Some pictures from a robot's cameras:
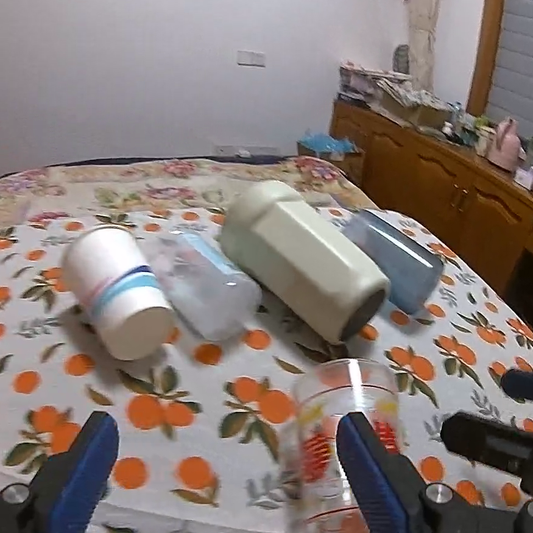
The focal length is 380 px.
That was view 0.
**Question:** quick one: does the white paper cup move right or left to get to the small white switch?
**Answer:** right

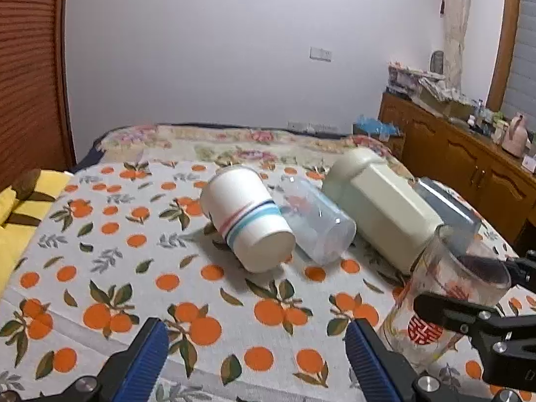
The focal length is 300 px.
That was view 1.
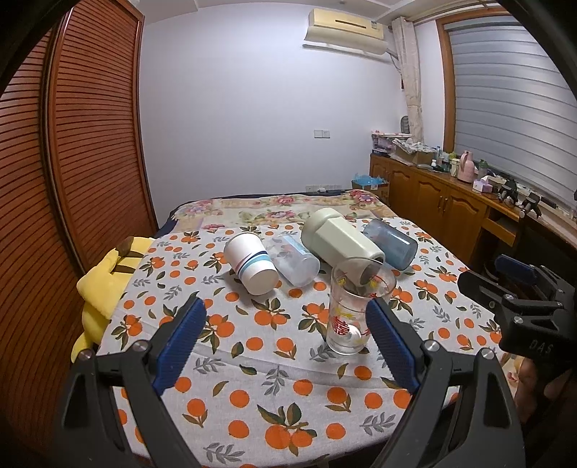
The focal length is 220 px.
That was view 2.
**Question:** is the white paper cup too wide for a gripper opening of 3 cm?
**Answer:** Yes

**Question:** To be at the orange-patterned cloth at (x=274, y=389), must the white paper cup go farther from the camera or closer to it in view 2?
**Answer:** closer

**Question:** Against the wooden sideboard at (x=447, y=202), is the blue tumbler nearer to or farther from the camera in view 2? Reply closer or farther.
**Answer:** closer

